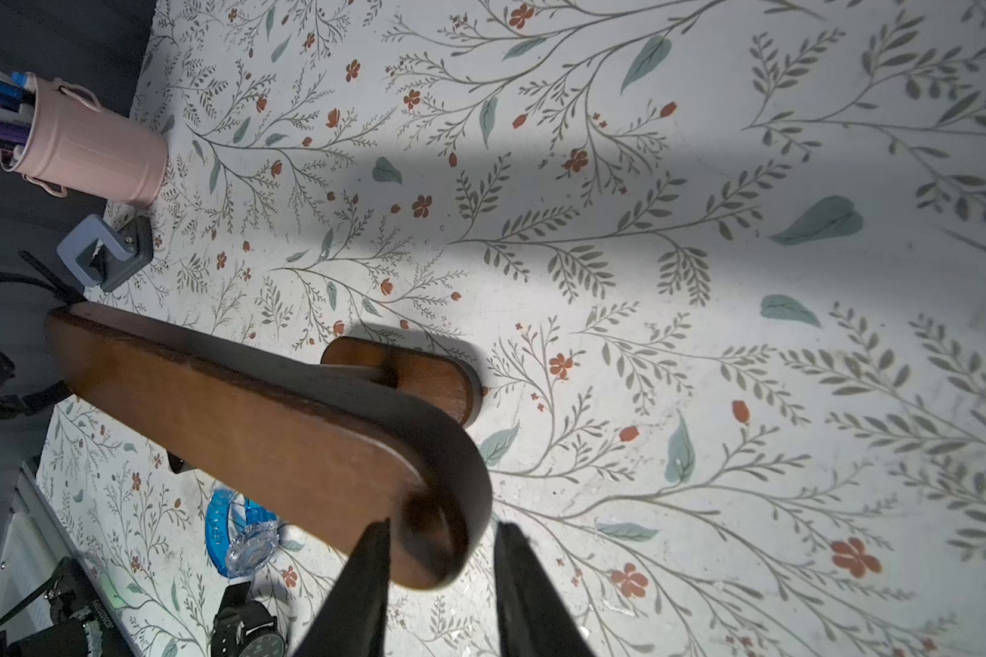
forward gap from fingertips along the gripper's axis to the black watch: 10 cm
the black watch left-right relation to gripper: Left
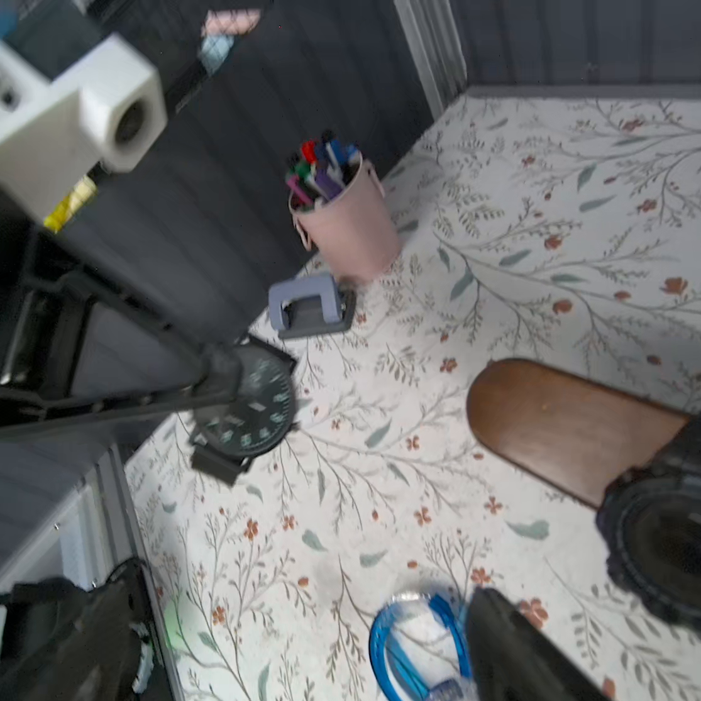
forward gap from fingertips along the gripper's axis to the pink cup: 42 cm
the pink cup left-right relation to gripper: Right
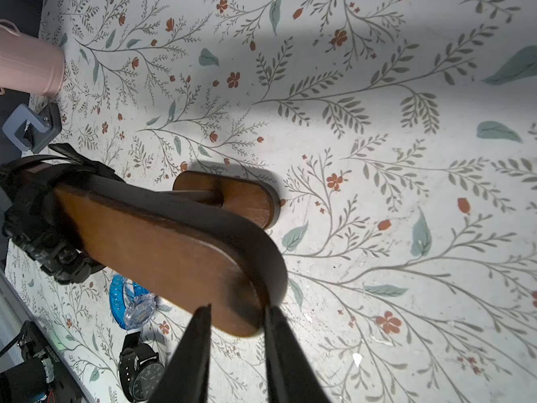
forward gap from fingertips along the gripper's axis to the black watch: 12 cm
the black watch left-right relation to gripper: Left
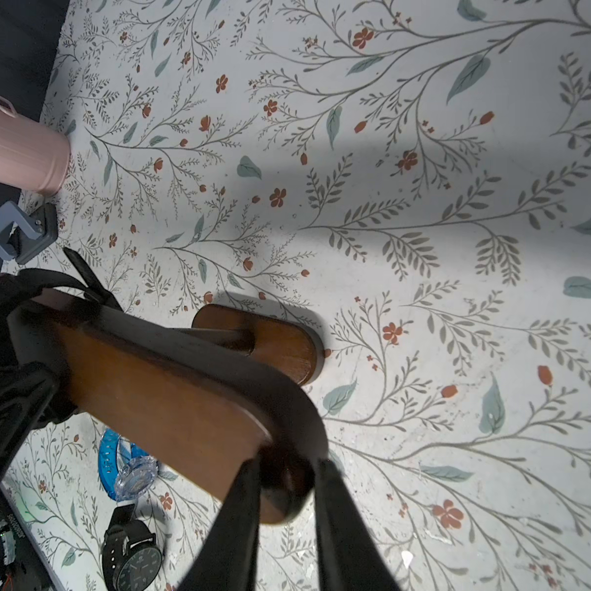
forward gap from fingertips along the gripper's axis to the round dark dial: 10 cm
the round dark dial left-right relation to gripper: Left
